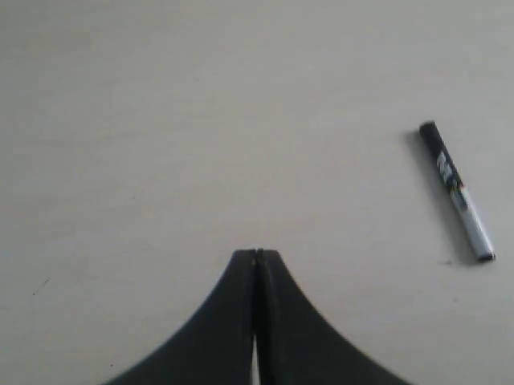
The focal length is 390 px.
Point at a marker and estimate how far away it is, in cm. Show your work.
Position in the image: (477, 234)
Edges: (425, 122), (489, 261)
Apparent size = √((489 − 425)² + (261 − 122)²) = 153 px
Real size ≈ 14.9 cm
Distance from the camera = focal length × real size / apparent size = 390 × 14.9 / 153 = 38.0 cm
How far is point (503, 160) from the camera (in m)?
0.411
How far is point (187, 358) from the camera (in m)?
0.065
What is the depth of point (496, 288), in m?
0.364
